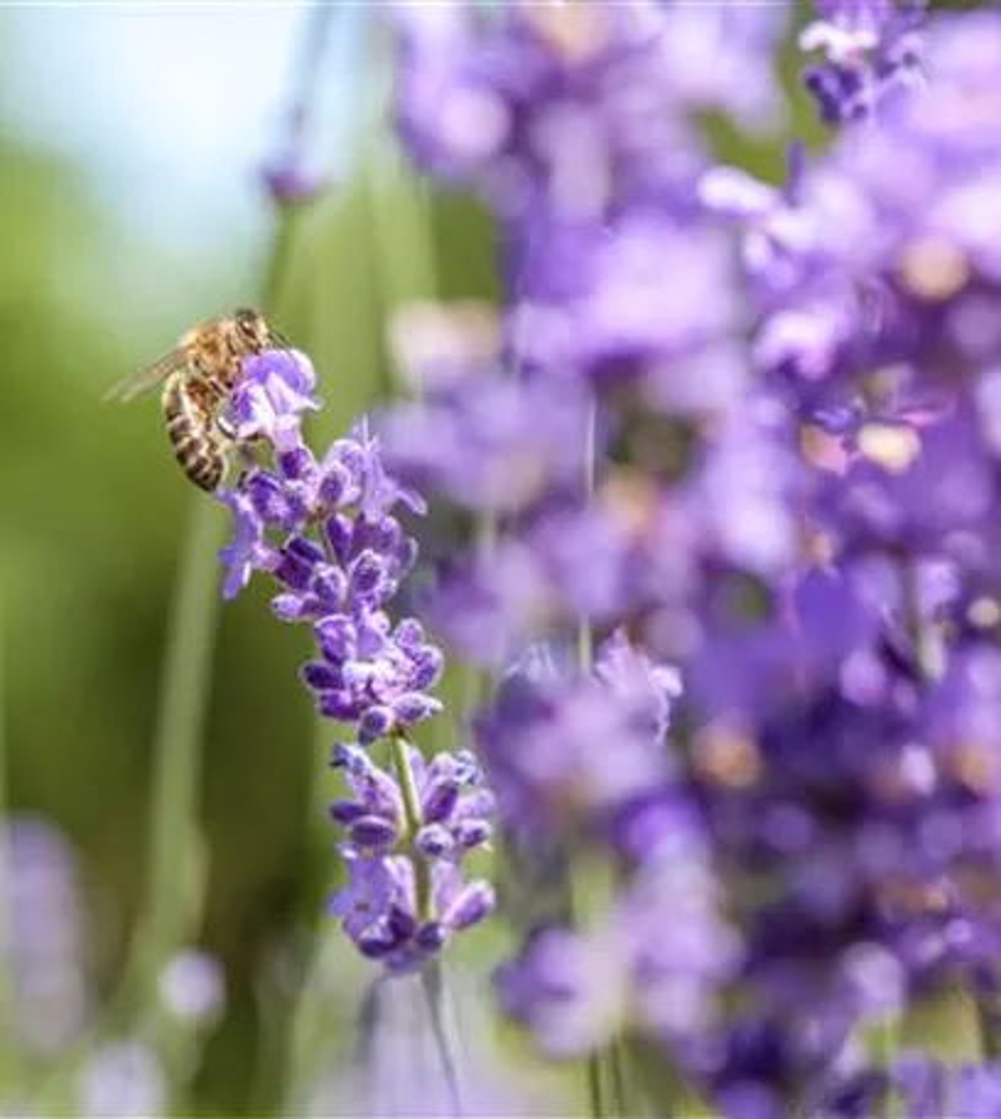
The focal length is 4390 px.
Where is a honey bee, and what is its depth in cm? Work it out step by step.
Position in the image: (202, 388)
Edges: (177, 460), (239, 310)
Span in pixels = sqrt((239 - 177)**2 + (460 - 310)**2) = 162 px
Physical span ~ 1.1 cm
Depth = focal length * physical span / span in pixels = 4390 * 1.1 / 162 = 29.8 cm
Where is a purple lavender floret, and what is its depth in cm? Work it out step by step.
Position in the image: (356, 661)
Edges: (268, 352), (440, 945)
Span in pixels = sqrt((440 - 268)**2 + (945 - 352)**2) = 617 px
Physical span ~ 3.2 cm
Depth = focal length * physical span / span in pixels = 4390 * 3.2 / 617 = 22.8 cm
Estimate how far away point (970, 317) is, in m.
0.190
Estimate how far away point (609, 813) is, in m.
0.191
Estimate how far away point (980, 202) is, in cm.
19.1
